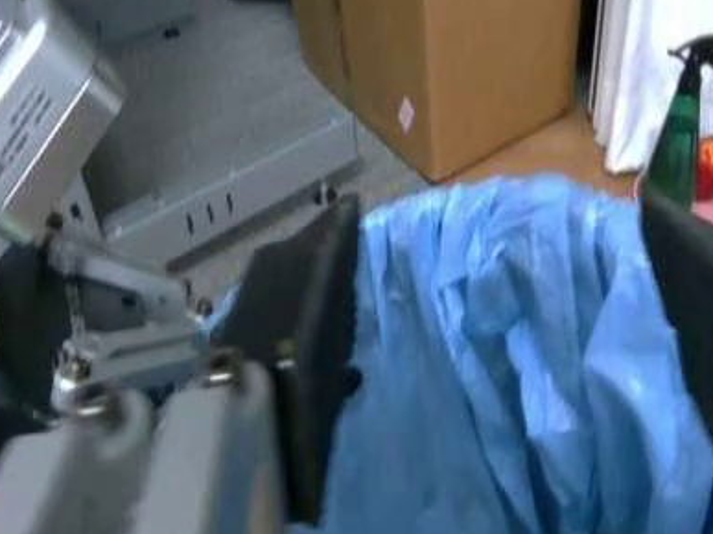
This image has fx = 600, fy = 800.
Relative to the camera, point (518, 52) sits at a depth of 966mm.
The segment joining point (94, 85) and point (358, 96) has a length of 992mm.
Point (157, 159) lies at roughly 1148mm from the camera.
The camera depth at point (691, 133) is 784mm.
